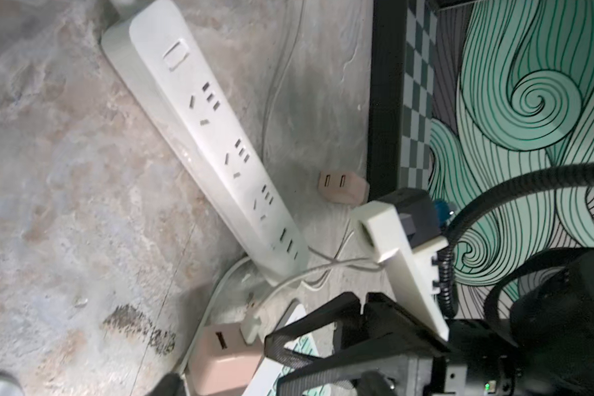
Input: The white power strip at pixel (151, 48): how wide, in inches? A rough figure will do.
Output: 2
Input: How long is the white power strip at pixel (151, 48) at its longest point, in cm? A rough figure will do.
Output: 20
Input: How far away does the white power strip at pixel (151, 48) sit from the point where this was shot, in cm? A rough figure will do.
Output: 17
